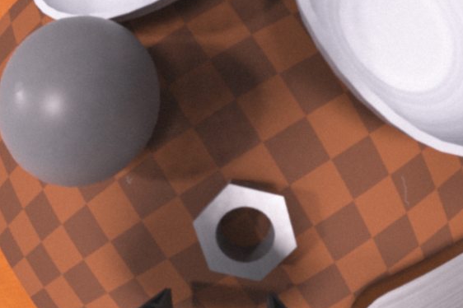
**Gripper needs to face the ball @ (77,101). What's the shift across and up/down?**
left by 28mm / up by 75mm

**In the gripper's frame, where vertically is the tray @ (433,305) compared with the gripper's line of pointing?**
down by 17mm

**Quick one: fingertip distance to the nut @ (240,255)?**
approx. 25mm

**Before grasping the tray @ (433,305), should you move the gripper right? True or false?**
true

